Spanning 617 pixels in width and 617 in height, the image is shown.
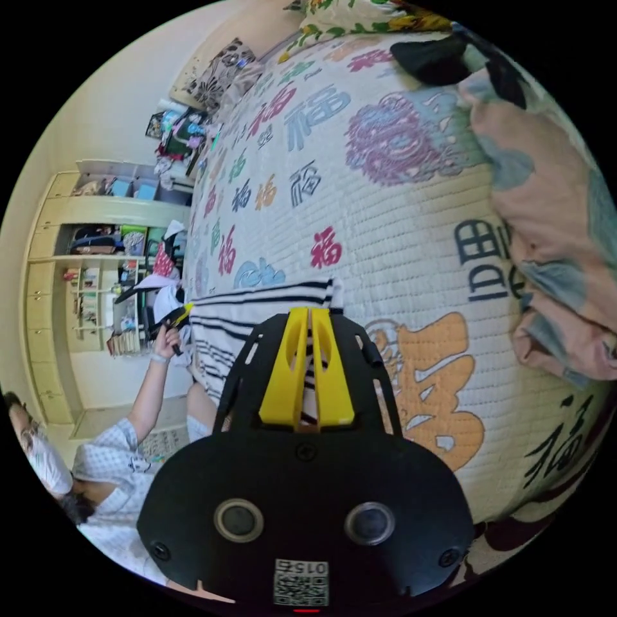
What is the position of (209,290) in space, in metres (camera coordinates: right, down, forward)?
(-0.278, -0.064, 0.457)

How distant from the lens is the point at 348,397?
0.07 meters

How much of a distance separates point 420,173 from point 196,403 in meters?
0.80

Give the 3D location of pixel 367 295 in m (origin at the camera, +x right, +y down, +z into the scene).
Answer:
(0.053, -0.016, 0.158)

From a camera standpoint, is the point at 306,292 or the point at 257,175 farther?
the point at 257,175

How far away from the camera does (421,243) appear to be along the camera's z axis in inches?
4.85

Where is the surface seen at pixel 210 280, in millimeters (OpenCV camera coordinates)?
(-275, -92, 454)

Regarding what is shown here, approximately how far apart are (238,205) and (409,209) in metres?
0.34

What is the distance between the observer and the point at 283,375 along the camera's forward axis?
0.07 m

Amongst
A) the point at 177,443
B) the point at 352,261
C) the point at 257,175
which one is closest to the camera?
the point at 352,261

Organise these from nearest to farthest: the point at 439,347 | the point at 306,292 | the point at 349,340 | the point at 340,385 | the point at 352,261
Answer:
the point at 340,385 < the point at 349,340 < the point at 439,347 < the point at 352,261 < the point at 306,292

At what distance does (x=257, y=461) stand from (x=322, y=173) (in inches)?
10.23

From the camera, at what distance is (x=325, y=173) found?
181 mm

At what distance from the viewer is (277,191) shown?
9.50 inches

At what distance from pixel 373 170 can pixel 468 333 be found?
0.17 m

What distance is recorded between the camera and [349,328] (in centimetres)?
10.0

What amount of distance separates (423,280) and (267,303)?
0.21m

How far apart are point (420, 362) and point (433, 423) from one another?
56mm

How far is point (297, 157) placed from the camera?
0.692ft

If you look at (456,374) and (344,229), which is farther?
(344,229)

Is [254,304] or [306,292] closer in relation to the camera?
[306,292]

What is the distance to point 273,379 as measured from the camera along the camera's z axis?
0.07 meters

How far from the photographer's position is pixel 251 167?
0.30m
